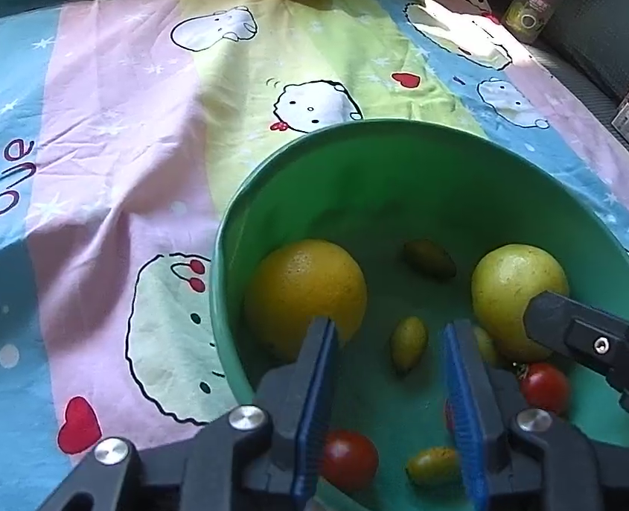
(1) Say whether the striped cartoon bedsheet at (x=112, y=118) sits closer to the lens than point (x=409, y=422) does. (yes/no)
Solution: No
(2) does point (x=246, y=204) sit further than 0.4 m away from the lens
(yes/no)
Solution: No
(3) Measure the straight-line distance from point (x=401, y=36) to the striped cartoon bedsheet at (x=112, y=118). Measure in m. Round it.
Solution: About 0.32 m, straight-line.
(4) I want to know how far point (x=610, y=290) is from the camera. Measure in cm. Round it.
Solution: I'd say 21 cm.
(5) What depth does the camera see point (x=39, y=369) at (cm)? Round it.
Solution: The camera is 19 cm from point (x=39, y=369).
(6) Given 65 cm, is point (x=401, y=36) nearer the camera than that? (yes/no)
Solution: Yes
